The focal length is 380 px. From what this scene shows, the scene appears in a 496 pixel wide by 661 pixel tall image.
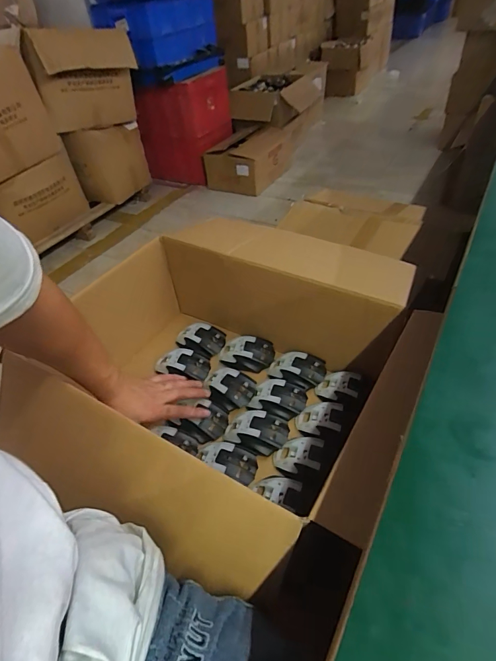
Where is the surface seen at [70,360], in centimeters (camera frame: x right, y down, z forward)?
(-21.6, 3.7, 46.8)

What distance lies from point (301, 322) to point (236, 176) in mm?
1682

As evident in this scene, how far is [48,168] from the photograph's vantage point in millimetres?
1761

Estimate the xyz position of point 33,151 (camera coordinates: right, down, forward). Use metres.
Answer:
(-0.939, -0.783, 1.683)

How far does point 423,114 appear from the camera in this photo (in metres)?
2.313

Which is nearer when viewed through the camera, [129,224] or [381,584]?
[381,584]

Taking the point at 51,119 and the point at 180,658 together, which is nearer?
the point at 180,658

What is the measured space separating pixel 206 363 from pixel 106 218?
1702 mm

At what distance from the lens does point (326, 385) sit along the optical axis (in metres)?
0.697

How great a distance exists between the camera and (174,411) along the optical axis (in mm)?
630

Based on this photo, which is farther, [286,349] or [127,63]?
[127,63]

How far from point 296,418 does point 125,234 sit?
5.835ft

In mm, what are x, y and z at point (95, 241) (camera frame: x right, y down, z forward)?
(-801, -468, 2022)

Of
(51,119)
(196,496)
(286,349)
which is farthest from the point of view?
(51,119)

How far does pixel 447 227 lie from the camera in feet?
3.131

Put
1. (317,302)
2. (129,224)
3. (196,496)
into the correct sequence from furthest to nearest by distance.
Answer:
(129,224), (317,302), (196,496)

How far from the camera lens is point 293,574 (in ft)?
1.455

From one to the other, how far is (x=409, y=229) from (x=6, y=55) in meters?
1.672

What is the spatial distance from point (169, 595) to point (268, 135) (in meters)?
2.280

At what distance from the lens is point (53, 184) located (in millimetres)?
1804

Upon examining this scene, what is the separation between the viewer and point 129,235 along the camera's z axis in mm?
2111

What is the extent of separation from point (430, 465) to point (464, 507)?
0.106ft

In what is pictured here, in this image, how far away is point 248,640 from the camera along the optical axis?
0.317 metres
